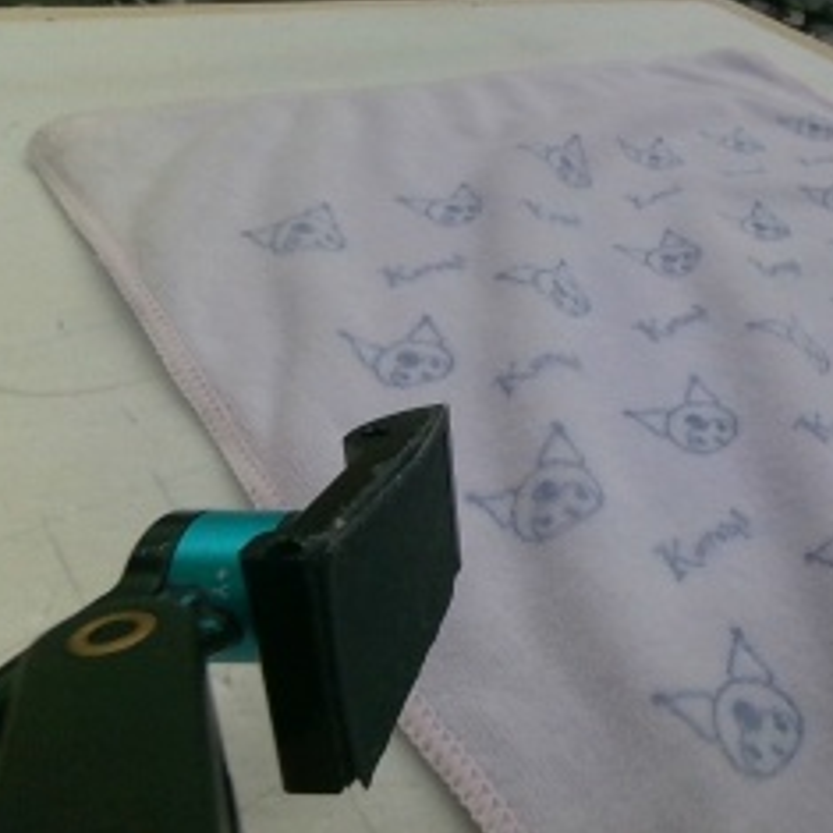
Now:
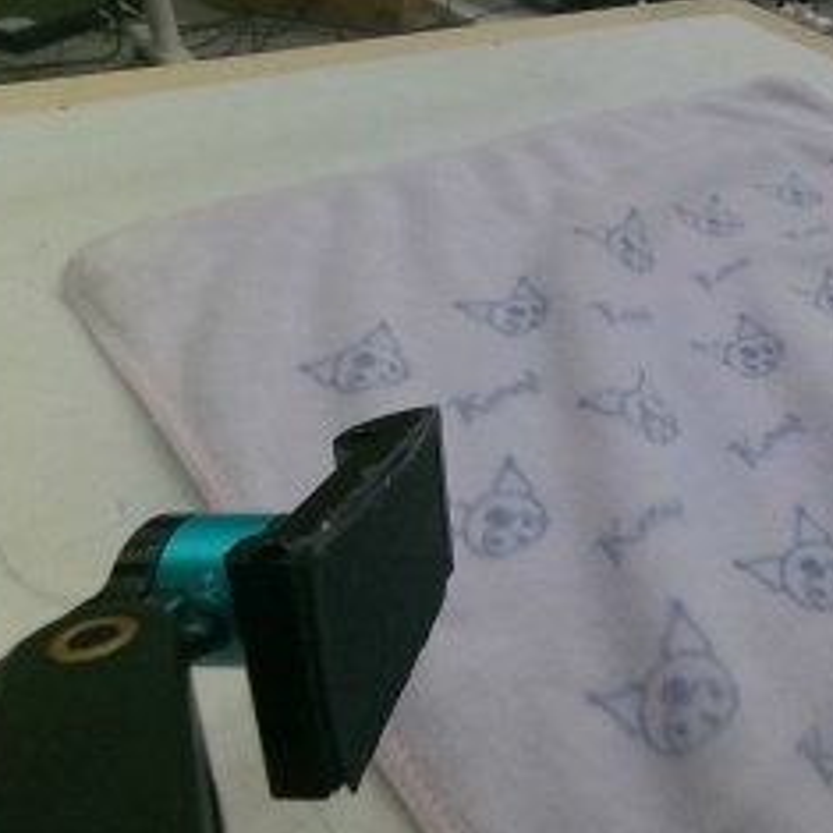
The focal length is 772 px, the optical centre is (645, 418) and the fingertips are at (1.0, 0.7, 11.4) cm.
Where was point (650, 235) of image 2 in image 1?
[590, 160]
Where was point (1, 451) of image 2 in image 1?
out of view
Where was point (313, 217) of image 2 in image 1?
[273, 120]
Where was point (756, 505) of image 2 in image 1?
[653, 370]
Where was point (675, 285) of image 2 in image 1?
[608, 201]
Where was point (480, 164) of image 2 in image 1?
[439, 95]
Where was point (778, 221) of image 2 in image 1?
[717, 162]
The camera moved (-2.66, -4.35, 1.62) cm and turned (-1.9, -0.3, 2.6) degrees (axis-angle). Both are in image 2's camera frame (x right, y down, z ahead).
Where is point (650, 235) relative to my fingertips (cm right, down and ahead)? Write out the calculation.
Match in image 1: (590, 160)
Lens distortion: small
Corrected for the turn = (590, 160) rotated by (1.9, 0.3, -2.6) degrees = (581, 134)
Parallax in y = 134 - 235 = -101 px
Pixels from centre = 134 - 418 = -284 px
Depth = (focal length * move down - pixels from centre * move ahead) / parallax = (772 * (-4.35) - (-284) * 1.62) / (-101) = (-3358.2 - (-460.08)) / (-101) = -2898.12 / (-101) = 28.7 cm
Right of the camera = (x - centre x) * depth / focal length = (650 - 645) * 28.7 / 772 = 0.2 cm
Down from the camera = (y - centre y) * depth / focal length = (235 - 418) * 28.7 / 772 = -6.8 cm
Offset = (right, down, depth) - fingertips = (0.2, -6.8, 28.7) - (1.0, 0.7, 11.4) = (-0.8, -7.5, 17.3) cm
If I closed now, would that point be between the fingertips? no
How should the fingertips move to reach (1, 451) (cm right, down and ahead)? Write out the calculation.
Match in image 1: out of view, so can't triangulate
Depth by eye ≈ 17.5 cm
Right of the camera ≈ -14.8 cm
Down from the camera ≈ 0.8 cm
Offset = (right, down, depth) - fingertips = (-14.8, 0.8, 17.5) - (1.0, 0.7, 11.4) = (-15.8, 0.1, 6.1) cm
If I closed now, would that point be between the fingertips? no
